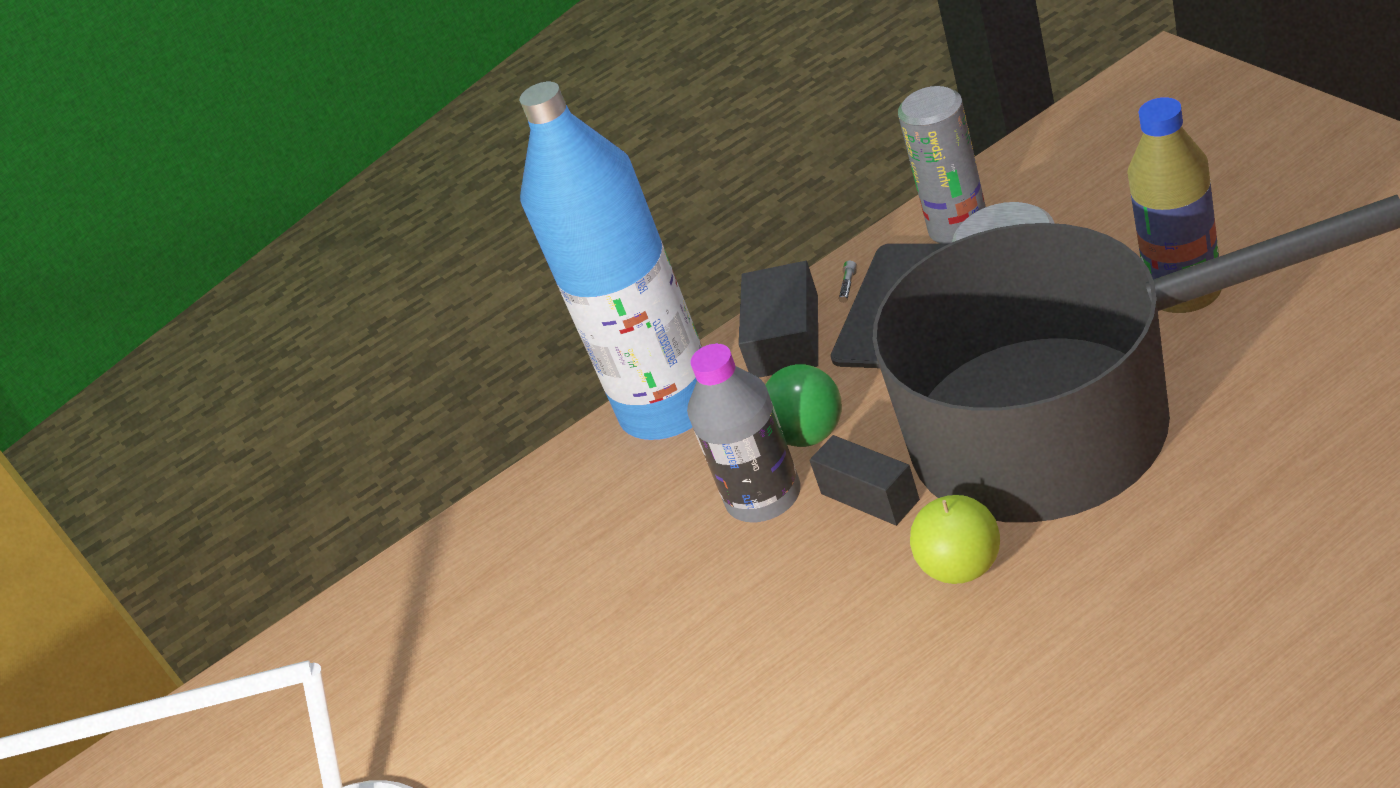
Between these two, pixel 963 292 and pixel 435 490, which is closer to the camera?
pixel 963 292

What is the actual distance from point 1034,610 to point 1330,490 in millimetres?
217

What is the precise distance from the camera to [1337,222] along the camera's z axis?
1127 mm

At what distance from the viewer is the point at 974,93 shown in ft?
9.688

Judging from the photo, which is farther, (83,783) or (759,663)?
(83,783)

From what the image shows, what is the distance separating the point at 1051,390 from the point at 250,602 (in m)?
1.865

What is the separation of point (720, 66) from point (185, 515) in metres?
1.477

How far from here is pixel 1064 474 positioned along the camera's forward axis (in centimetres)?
116.2

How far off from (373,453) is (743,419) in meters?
1.897

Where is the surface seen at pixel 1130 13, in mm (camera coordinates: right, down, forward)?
(853, -754, 3334)

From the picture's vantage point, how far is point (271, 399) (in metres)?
3.218

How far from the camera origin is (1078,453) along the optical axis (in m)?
1.152

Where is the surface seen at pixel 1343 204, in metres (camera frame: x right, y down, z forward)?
(0.515, -0.152, 1.346)

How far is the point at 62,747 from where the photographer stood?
2448 mm

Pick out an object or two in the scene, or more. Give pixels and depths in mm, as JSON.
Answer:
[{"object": "box", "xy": [865, 479], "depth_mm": 1220}, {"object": "ball", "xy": [805, 404], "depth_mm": 1277}]

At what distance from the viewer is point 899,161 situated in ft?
10.474

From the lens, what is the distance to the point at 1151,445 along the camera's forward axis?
3.915ft
